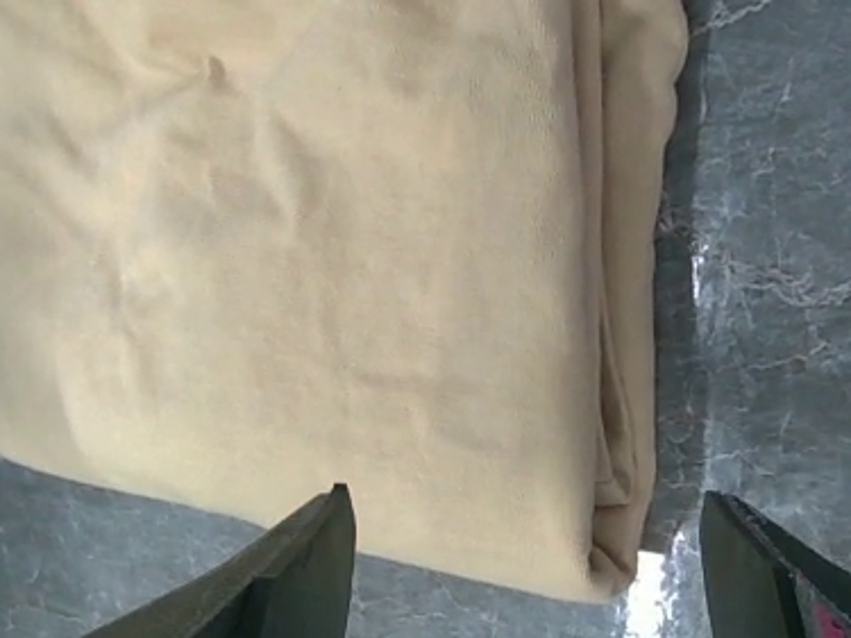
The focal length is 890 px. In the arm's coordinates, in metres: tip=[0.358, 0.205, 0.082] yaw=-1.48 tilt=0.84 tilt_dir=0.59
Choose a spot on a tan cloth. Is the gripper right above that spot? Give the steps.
Tan cloth: at (318, 110)
Spot straight below the gripper: (661, 443)
Gap right in the picture ≈ -0.067 m
Gap up in the picture ≈ 0.075 m
Picture right, in the arm's axes = (cos(yaw), sin(yaw)) = (cos(-1.48), sin(-1.48)) = (0.091, -0.996)
Picture up, in the arm's axes = (-sin(yaw), cos(yaw)) = (0.996, 0.091)
Move = gap right × picture right + gap up × picture up = -0.067 × (0.091, -0.996) + 0.075 × (0.996, 0.091) = (0.069, 0.074) m
Target = tip + move = (0.358, 0.205) + (0.069, 0.074) = (0.427, 0.279) m
Length of the move = √(0.069² + 0.074²) = 0.101 m
Lined up (within 0.02 m)? 0.101 ≥ 0.02, so no
